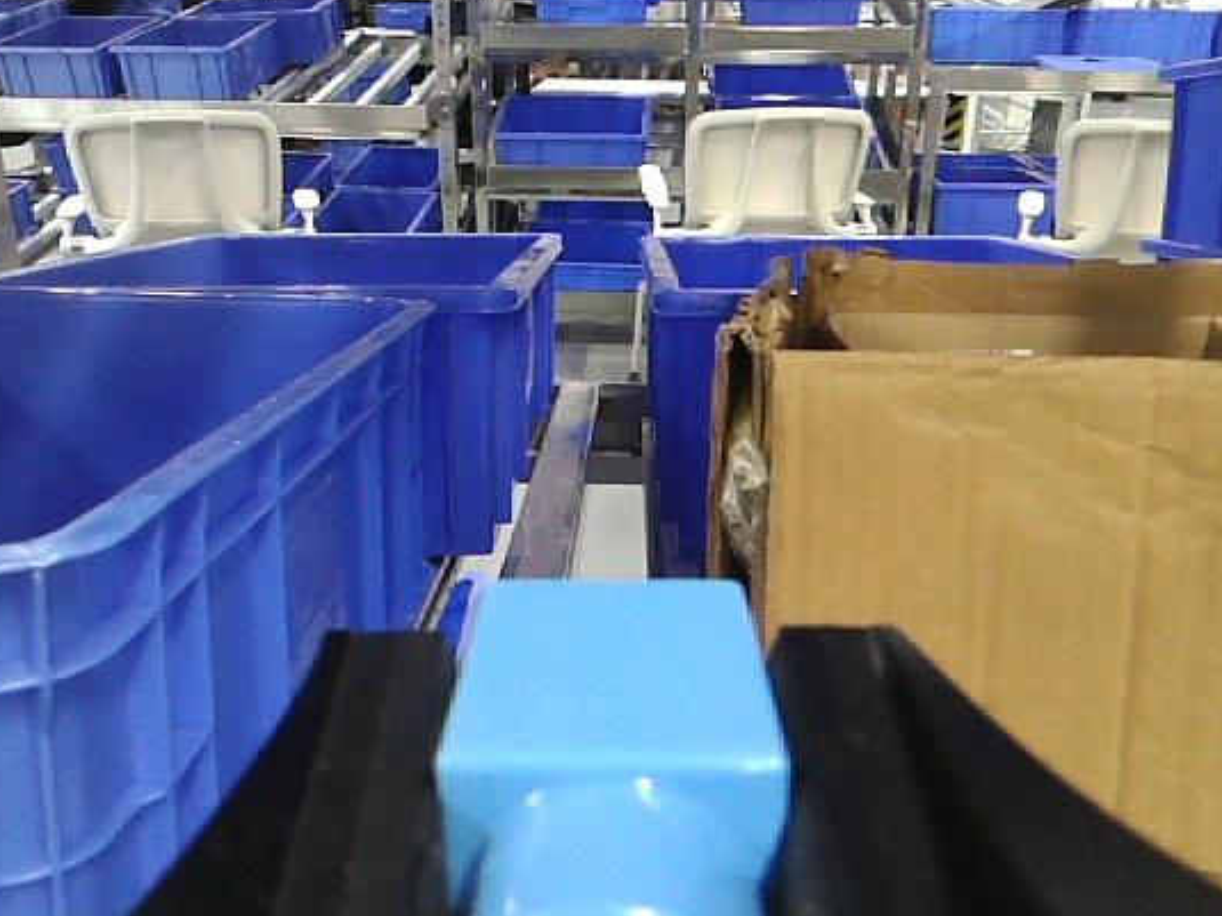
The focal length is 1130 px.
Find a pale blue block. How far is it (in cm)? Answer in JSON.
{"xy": [606, 681], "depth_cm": 10.0}
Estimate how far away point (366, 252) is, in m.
1.05
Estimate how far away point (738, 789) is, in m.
0.09
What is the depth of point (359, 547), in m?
0.50
